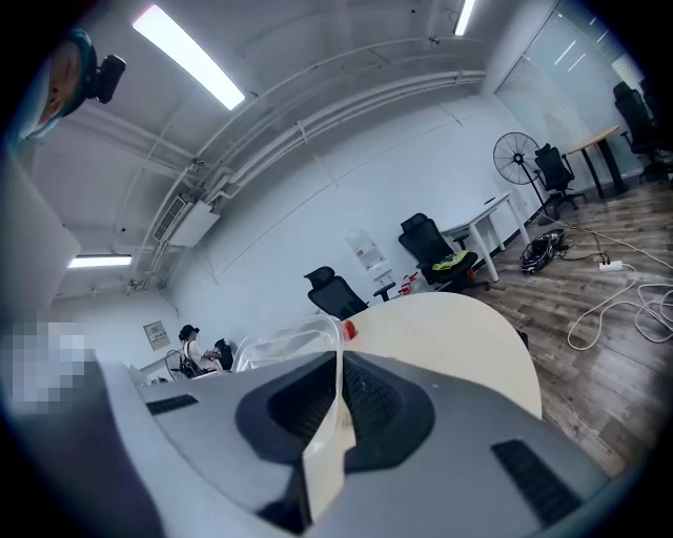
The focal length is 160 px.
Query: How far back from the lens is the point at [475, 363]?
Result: 0.20 m
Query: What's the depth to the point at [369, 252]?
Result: 1.90 m
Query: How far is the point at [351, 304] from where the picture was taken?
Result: 1.49 m
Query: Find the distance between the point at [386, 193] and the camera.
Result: 2.02 m
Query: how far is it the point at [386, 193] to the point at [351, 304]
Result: 1.58 m
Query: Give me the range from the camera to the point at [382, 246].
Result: 2.06 m
